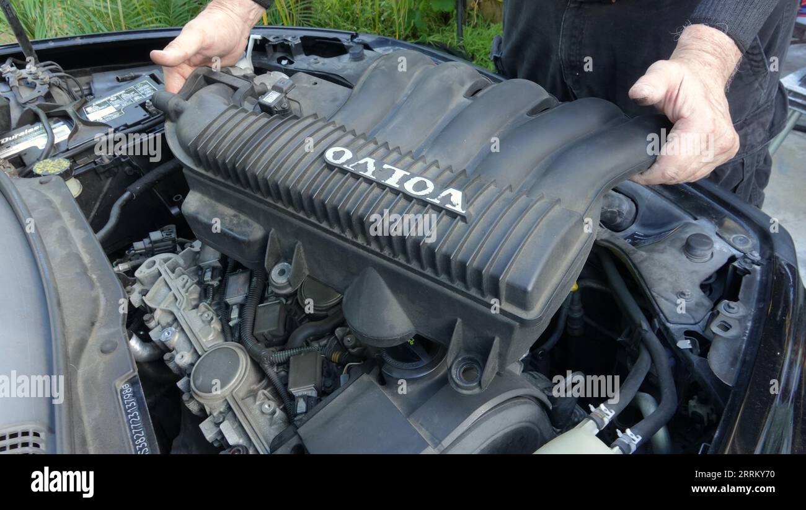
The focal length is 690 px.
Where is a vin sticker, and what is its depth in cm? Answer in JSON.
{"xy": [136, 416], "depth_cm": 65.9}
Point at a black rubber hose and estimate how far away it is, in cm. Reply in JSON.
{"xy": [653, 353], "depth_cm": 77.0}
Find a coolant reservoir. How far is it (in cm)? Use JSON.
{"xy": [577, 442], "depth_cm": 64.6}
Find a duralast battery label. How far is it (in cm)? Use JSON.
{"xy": [118, 102], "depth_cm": 110.7}
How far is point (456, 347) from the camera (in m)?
0.679
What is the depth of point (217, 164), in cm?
78.6
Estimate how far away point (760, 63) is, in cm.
95.4
